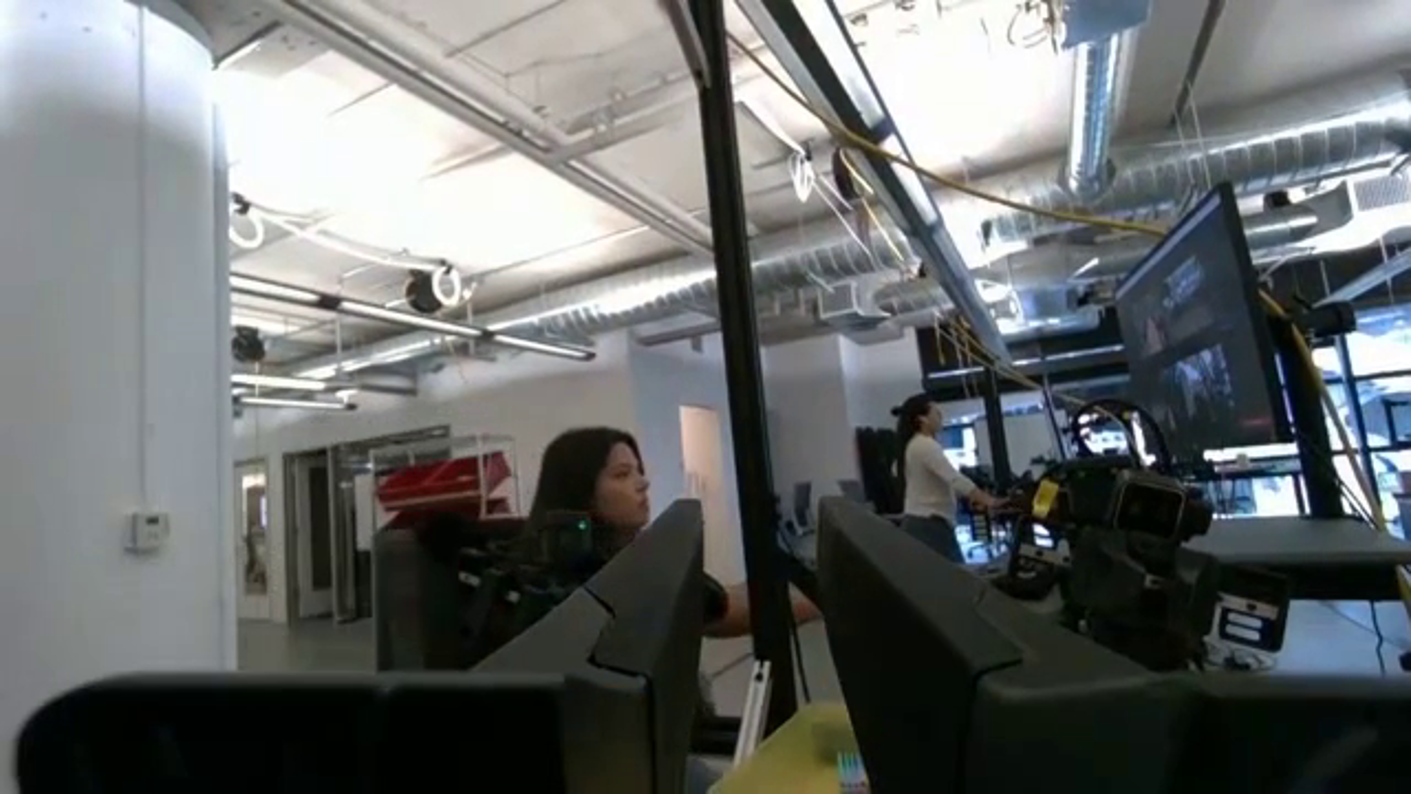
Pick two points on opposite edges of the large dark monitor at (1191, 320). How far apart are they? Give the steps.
True size ≈ 36.1 cm
Edge pixels: (1171, 232), (1219, 445)
Size in the image = √((1219 - 1171)² + (445 - 232)²) = 218 px
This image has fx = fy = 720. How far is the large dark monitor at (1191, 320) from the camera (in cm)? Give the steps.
Distance from the camera = focal length × true size / size in the image = 720 × 36.1 / 218 = 119.2 cm
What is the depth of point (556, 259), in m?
4.772
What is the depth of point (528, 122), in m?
3.092
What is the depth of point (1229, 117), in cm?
375.9
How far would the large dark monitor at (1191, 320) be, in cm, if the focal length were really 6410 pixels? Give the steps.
Distance from the camera = focal length × true size / size in the image = 6410 × 36.1 / 218 = 1061.5 cm
